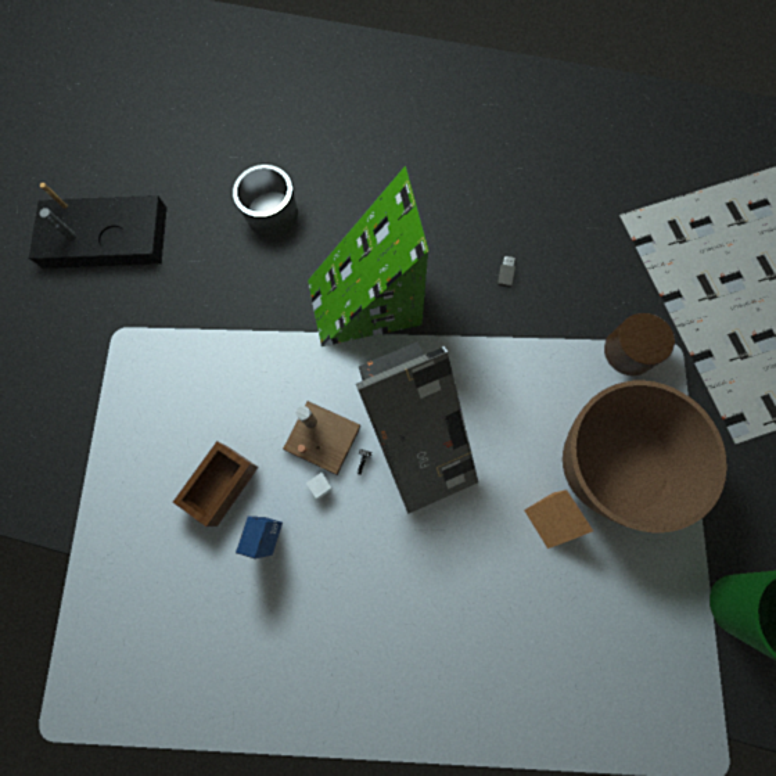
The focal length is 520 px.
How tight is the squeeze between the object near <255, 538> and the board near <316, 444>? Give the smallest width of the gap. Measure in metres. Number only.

0.068

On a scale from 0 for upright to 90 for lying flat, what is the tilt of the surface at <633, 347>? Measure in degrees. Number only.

89

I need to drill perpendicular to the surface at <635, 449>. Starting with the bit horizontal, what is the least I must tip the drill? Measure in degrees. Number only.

90

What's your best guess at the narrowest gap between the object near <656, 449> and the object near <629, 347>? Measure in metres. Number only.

0.035

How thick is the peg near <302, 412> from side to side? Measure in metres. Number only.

0.014

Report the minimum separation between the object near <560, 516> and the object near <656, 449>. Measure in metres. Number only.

0.008

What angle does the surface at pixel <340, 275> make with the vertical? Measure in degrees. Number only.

35

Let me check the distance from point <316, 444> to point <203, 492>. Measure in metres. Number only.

0.132

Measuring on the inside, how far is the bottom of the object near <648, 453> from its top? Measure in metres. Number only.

0.071

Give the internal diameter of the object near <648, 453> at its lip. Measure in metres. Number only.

0.132

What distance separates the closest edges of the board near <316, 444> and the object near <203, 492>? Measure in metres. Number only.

0.033

